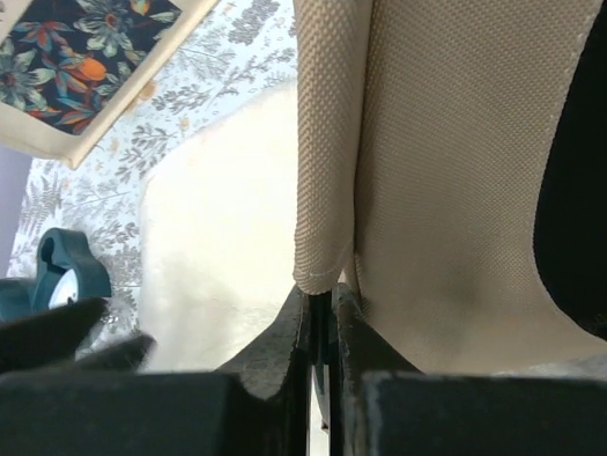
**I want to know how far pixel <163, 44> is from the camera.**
Close to 59.7 centimetres.

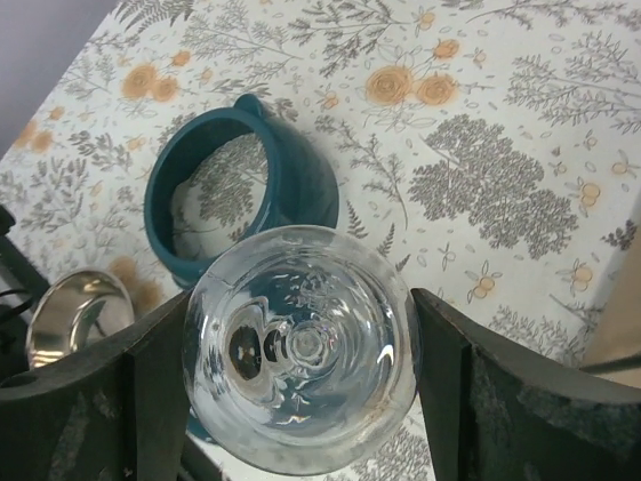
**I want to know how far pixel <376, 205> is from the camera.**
Close to 36.0 centimetres.

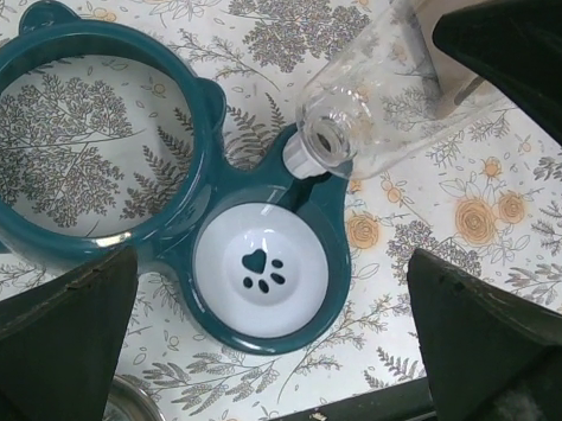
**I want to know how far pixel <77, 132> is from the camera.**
Close to 31.3 centimetres.

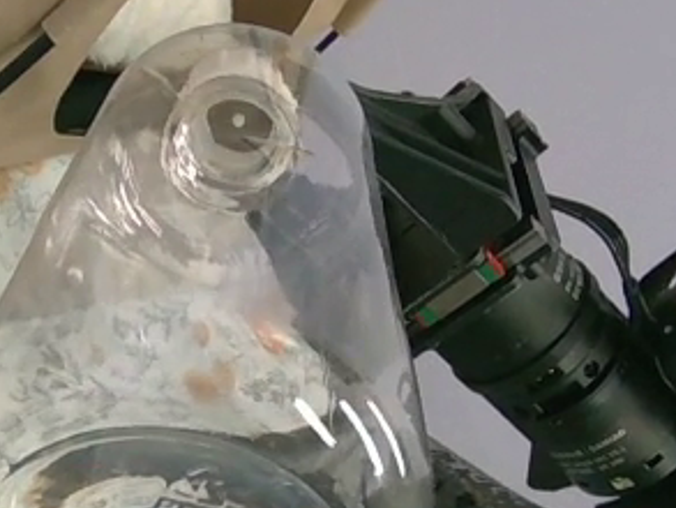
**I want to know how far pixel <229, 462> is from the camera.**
Close to 10.1 centimetres.

